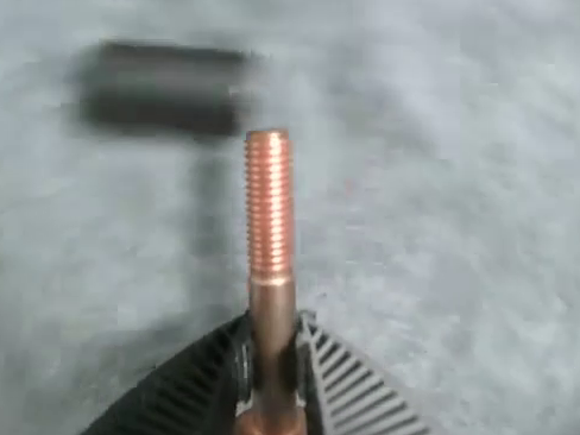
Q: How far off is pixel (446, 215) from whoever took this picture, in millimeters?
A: 137 mm
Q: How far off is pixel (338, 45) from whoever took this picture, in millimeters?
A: 122 mm
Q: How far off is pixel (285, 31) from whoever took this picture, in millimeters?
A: 121 mm
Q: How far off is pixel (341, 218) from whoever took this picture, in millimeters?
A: 138 mm
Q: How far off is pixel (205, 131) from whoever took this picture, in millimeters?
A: 117 mm
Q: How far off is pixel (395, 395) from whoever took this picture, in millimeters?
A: 94 mm
